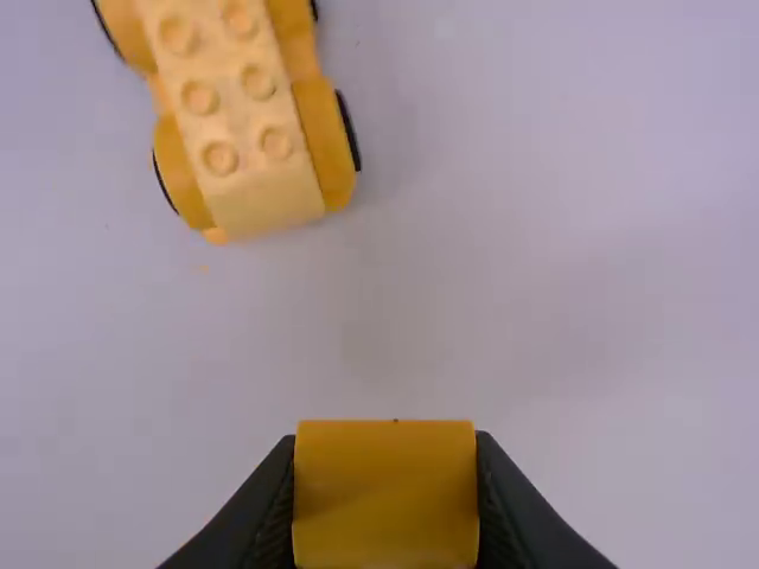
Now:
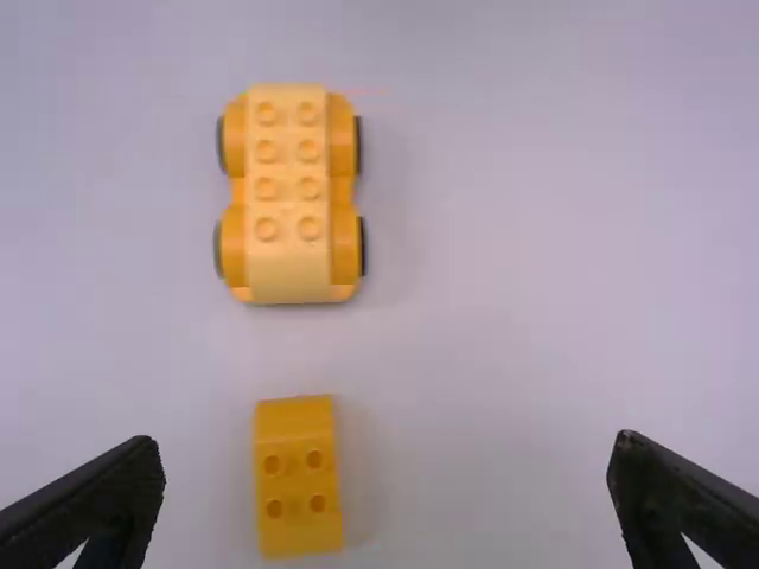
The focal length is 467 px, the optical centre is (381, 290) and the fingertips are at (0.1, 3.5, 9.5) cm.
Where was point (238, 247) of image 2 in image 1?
[189, 186]
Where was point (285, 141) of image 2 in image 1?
[200, 11]
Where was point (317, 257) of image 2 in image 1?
[297, 179]
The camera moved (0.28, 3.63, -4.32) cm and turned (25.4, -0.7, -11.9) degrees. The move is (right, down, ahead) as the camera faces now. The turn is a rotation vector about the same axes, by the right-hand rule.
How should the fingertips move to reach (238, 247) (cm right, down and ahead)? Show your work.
Same point in image 1: (189, 186)
Lens distortion: small
Corrected for the turn = (189, 186) rotated by (-25.4, 0.7, 11.9) degrees = (202, 358)
Parallax in y = 358 - 247 = 111 px
Pixels from centre = 358 - 290 = 68 px
Depth = (focal length · move down - pixels from centre · move ahead) / parallax = (467 · 3.63 - 68 · (-4.32)) / 111 = (1695.21 - (-293.76)) / 111 = 1988.97 / 111 = 17.9 cm
Right of the camera = (x - centre x) · depth / focal length = (238 - 381) · 17.9 / 467 = -5.5 cm
Down from the camera = (y - centre y) · depth / focal length = (247 - 290) · 17.9 / 467 = -1.6 cm
Offset = (right, down, depth) - fingertips = (-5.5, -1.6, 17.9) - (0.1, 3.5, 9.5) = (-5.6, -5.1, 8.4) cm
Is that point where the fingertips would close? no
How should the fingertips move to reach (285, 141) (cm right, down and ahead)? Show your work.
Same point in image 1: (200, 11)
Lens distortion: small
Corrected for the turn = (200, 11) rotated by (-25.4, 0.7, 11.9) degrees = (265, 220)
Parallax in y = 220 - 141 = 79 px
Pixels from centre = 220 - 290 = -70 px
Depth = (focal length · move down - pixels from centre · move ahead) / parallax = (467 · 3.63 - (-70) · (-4.32)) / 79 = (1695.21 - 302.4) / 79 = 1392.81 / 79 = 17.6 cm
Right of the camera = (x - centre x) · depth / focal length = (285 - 381) · 17.6 / 467 = -3.6 cm
Down from the camera = (y - centre y) · depth / focal length = (141 - 290) · 17.6 / 467 = -5.6 cm
Offset = (right, down, depth) - fingertips = (-3.6, -5.6, 17.6) - (0.1, 3.5, 9.5) = (-3.7, -9.1, 8.1) cm
Is that point where the fingertips would close? no
